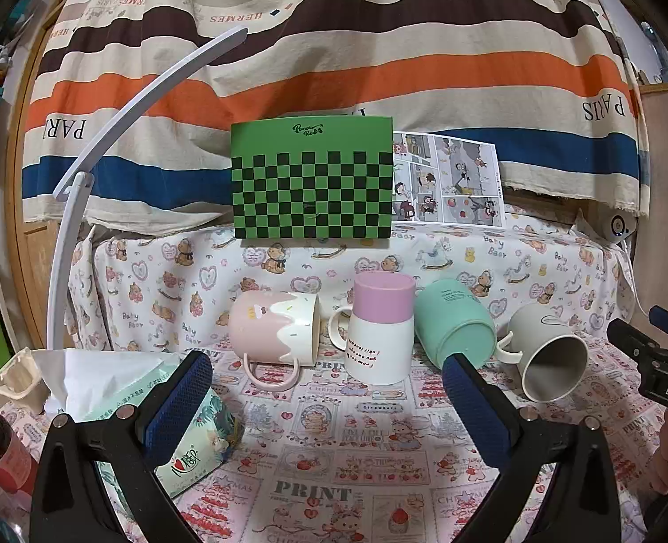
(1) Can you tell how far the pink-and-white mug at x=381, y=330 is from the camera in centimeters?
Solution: 25.5 cm
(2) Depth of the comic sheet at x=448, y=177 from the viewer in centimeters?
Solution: 39.0 cm
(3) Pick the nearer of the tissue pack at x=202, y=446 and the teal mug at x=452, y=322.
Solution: the tissue pack
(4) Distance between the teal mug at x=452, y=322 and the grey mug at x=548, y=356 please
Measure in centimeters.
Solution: 16.4 cm
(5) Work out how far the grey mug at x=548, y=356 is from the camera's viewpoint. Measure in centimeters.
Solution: 25.4 cm
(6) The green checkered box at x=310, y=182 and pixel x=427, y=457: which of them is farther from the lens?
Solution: the green checkered box at x=310, y=182
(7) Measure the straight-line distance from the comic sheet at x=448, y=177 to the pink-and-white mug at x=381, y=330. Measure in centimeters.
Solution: 28.2 cm
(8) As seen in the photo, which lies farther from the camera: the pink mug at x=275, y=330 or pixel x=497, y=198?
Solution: pixel x=497, y=198
